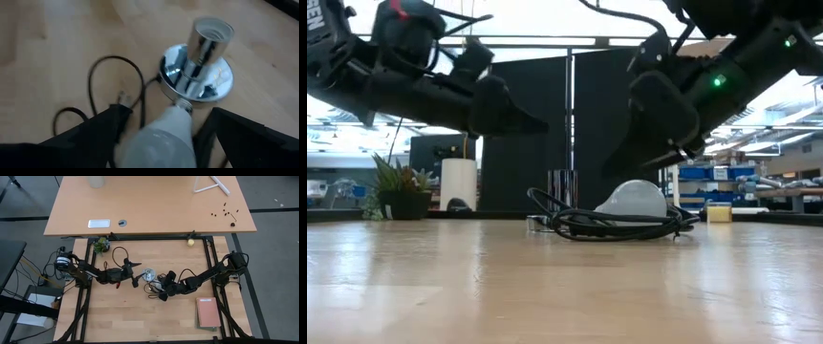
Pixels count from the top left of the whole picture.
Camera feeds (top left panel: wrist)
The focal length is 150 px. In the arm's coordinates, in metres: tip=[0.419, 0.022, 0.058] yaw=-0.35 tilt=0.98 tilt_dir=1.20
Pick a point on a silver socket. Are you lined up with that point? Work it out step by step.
Silver socket: pixel (198, 60)
Where the gripper would land if lowered vertically: (158, 137)
Error right in the picture ~ 0.044 m
Error up in the picture ~ 0.071 m
Picture right, in the arm's axes = (cos(yaw), sin(yaw)) = (cos(-0.35), sin(-0.35)) = (0.939, -0.343)
Picture up, in the arm's axes = (-sin(yaw), cos(yaw)) = (0.343, 0.939)
Move = error right * picture right + error up * picture up = 0.044 * (0.939, -0.343) + 0.071 * (0.343, 0.939) = (0.066, 0.052) m
Target = tip + move = (0.419, 0.022) + (0.066, 0.052) = (0.485, 0.074) m
Distance to move = sqrt(0.066**2 + 0.052**2) = 0.084 m
Lined up (within 0.02 m)? 0.084 >= 0.02, so no
